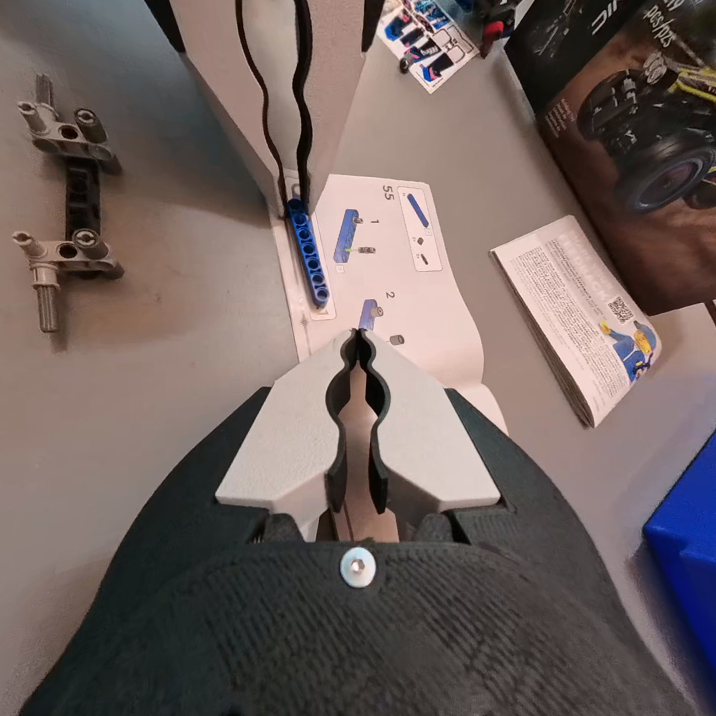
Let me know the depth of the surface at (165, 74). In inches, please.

It's about 6 inches away.

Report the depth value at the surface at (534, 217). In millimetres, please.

I'd estimate 229 millimetres.

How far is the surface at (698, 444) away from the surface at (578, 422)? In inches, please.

Estimated: 5 inches.

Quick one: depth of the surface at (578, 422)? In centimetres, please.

I'd say 20 centimetres.

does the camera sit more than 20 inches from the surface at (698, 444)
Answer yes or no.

no

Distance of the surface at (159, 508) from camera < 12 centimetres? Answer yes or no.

yes

